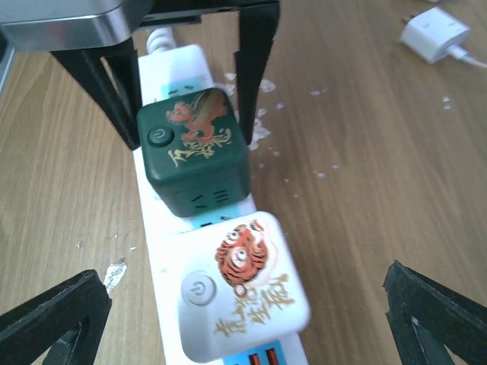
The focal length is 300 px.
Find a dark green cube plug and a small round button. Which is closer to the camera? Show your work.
Dark green cube plug: at (195, 150), depth ~ 15.8 cm
Small round button: at (198, 287), depth ~ 12.8 cm
Compare the depths: 12.8 < 15.8
Closer to the camera: small round button
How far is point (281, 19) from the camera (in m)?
0.341
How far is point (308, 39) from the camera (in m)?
0.325
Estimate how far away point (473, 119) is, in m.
0.272
